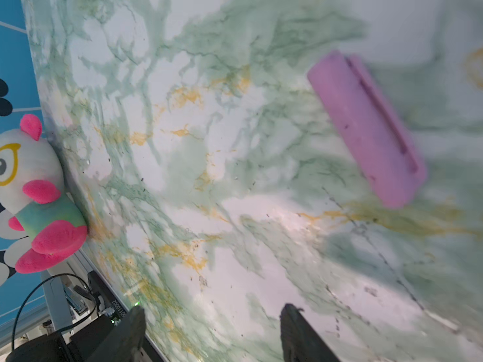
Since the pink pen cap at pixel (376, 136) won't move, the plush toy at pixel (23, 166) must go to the right in the image to meet it.
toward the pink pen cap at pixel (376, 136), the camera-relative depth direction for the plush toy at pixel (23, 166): closer
